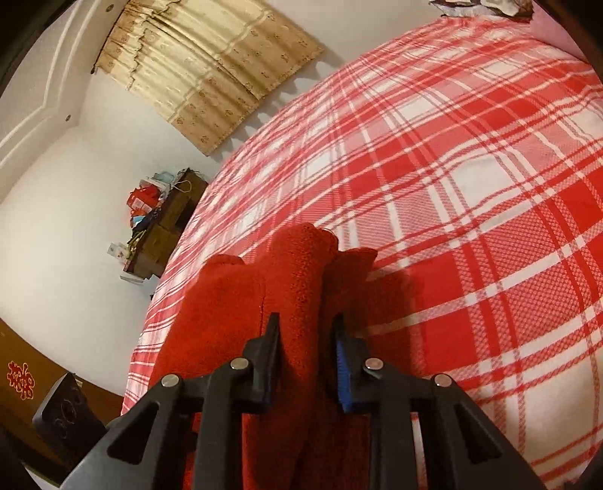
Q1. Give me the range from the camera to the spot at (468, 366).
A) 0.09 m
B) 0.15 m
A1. A)

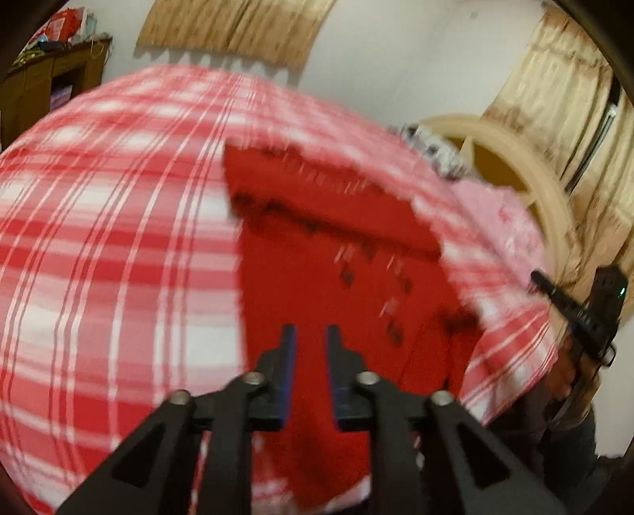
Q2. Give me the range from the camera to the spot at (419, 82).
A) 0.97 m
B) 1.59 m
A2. B)

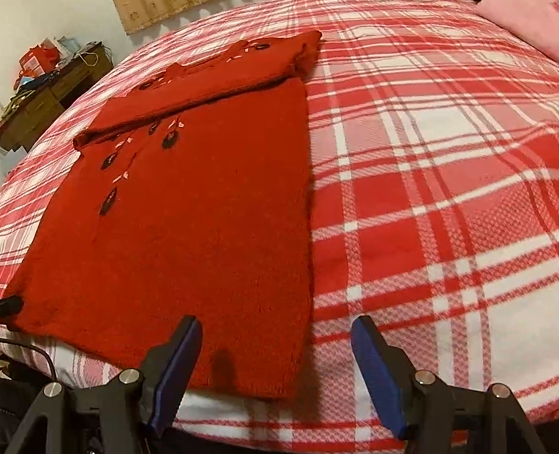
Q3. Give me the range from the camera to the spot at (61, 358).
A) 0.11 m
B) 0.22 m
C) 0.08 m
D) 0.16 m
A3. D)

